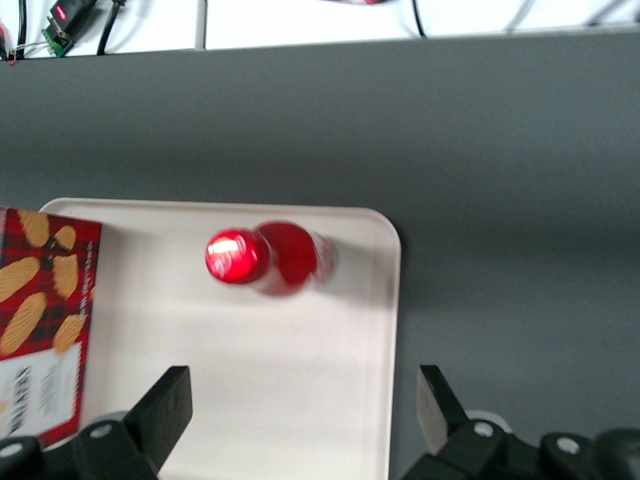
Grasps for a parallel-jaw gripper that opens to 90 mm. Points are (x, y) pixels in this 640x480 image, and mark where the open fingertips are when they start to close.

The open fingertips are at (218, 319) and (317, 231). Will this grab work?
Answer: Yes

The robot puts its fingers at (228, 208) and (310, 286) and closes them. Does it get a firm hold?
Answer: Yes

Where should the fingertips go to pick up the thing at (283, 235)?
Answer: [[261, 309], [274, 214]]

